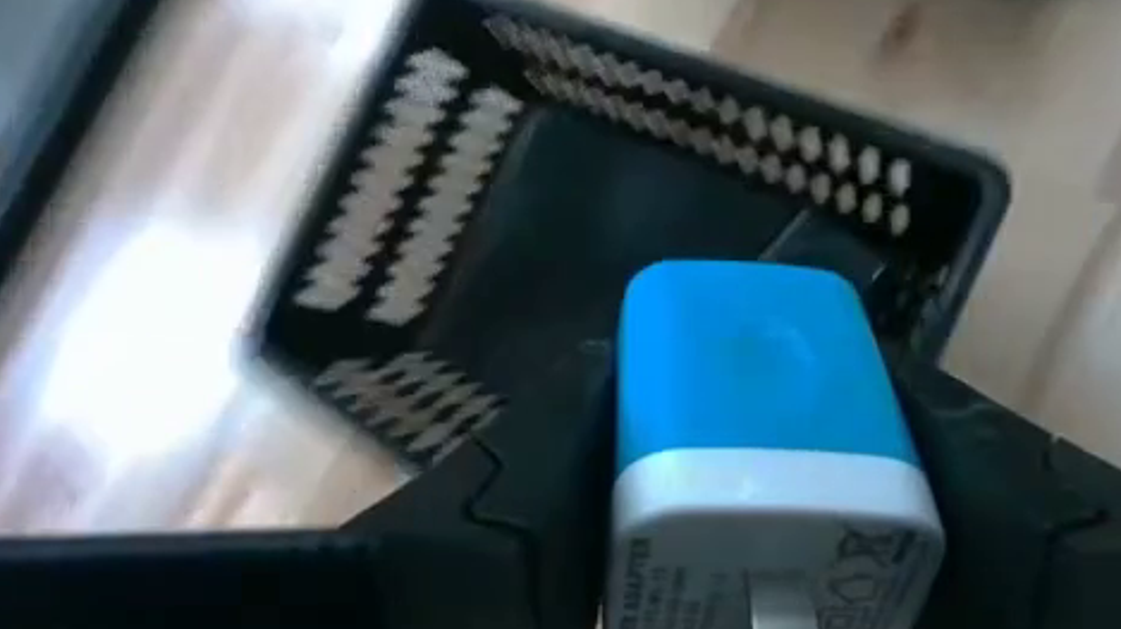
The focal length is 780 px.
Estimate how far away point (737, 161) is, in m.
0.245
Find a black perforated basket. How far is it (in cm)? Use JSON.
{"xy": [613, 211], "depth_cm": 27.2}
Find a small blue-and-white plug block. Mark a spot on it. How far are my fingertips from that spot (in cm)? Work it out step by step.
Where the fingertips would meet: pixel (740, 375), depth: about 11.0 cm
Small blue-and-white plug block: pixel (770, 429), depth: about 7.3 cm
Forward = object depth - fingertip depth = 7.3 - 11.0 = -3.7 cm
Right of the fingertips: about 0.0 cm
Down from the fingertips: about -0.1 cm
Distance = sqrt(forward^2 + right^2 + down^2) = sqrt((-3.7)^2 + 0.0^2 + (-0.1)^2) = 3.7 cm
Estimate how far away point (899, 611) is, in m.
0.075
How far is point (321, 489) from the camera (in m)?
0.287
